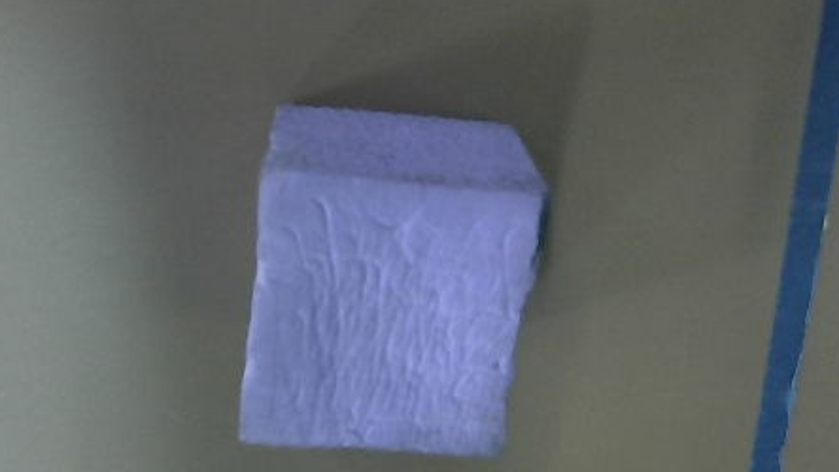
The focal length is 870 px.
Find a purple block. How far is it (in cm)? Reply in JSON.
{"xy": [401, 221], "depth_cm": 17.1}
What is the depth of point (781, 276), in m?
0.242
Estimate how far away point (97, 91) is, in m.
0.215
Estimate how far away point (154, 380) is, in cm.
24.8
